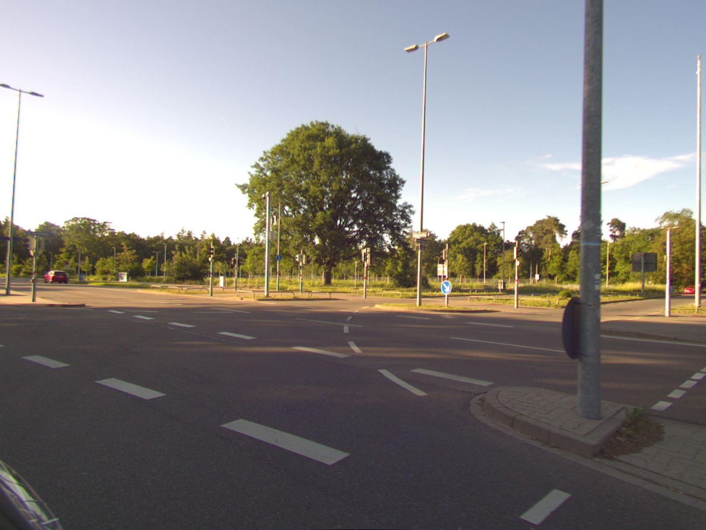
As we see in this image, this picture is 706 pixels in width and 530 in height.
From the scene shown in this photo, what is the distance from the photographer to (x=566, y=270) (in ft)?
212

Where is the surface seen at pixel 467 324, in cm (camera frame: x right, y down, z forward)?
(340, 173, 1300)

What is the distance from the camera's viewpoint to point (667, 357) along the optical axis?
308 inches

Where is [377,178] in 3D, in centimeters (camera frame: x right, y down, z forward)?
(276, -945, 4919)

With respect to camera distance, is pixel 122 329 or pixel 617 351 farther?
pixel 122 329

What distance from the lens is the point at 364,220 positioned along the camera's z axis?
49373 millimetres

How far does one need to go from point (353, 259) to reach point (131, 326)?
47.2 m

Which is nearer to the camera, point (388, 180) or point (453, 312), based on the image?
point (453, 312)

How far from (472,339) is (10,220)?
29.1 metres

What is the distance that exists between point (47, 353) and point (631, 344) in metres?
11.8

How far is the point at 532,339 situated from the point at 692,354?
117 inches

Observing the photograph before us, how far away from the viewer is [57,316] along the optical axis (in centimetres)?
1495

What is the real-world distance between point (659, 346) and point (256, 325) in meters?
9.87

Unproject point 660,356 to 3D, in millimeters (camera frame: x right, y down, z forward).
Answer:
(5659, 1629, 7967)

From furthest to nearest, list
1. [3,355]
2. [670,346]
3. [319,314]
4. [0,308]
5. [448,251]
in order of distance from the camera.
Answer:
[448,251]
[0,308]
[319,314]
[670,346]
[3,355]

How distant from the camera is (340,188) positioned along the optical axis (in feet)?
167

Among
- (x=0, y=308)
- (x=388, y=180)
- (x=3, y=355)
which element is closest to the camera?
(x=3, y=355)

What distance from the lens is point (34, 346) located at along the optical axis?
8948 millimetres

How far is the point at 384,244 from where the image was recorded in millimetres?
56722

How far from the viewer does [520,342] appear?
9.43 metres

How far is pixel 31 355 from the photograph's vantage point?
8027 millimetres

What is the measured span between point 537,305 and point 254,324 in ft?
61.9

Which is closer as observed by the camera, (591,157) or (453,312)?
(591,157)
